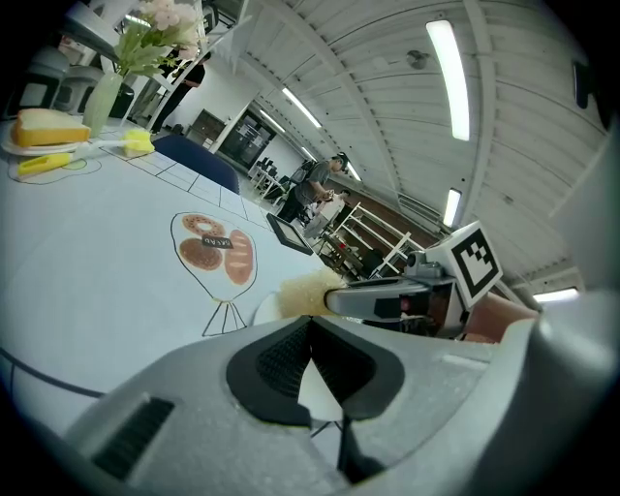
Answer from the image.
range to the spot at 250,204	0.426 m
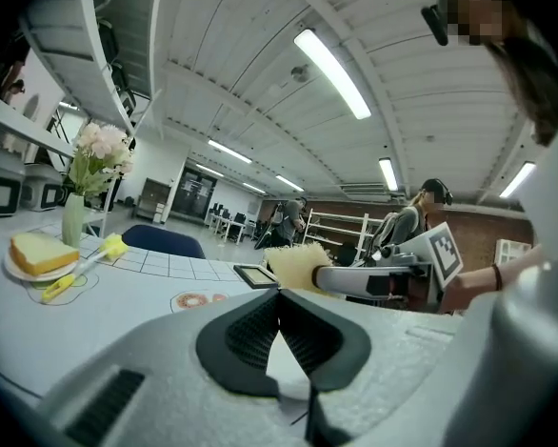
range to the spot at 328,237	4.197 m
